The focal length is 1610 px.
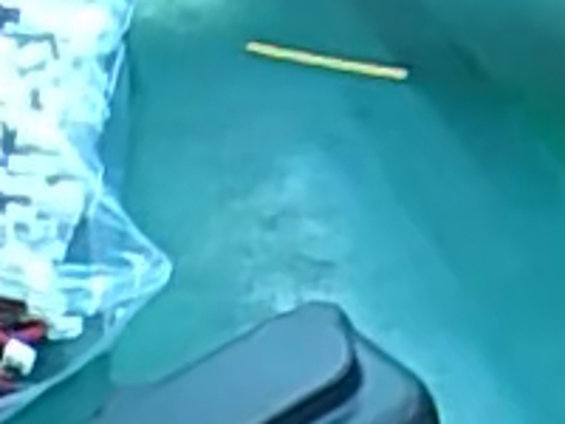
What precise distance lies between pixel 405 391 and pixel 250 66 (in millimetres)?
175

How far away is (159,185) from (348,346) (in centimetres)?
10.9

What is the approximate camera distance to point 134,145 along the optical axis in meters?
0.443

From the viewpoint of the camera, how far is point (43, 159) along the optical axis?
401 millimetres

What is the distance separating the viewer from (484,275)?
38.7cm

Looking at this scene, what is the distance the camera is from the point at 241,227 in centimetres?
41.7

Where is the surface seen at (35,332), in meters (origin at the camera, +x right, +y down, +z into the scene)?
(-0.058, 0.028, 0.377)

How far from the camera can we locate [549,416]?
346mm

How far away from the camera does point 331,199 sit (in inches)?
16.65

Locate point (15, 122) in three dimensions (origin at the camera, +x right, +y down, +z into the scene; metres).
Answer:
(-0.067, -0.022, 0.404)

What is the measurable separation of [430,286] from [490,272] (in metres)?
0.016

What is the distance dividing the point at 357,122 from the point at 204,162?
1.73 inches

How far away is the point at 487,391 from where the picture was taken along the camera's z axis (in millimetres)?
355

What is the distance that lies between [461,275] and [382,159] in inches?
2.20

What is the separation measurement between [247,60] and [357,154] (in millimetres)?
70

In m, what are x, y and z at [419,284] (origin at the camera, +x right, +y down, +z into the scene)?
(0.033, 0.017, 0.384)

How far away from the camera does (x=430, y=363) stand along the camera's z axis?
36.1 cm

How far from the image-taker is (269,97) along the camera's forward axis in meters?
0.473
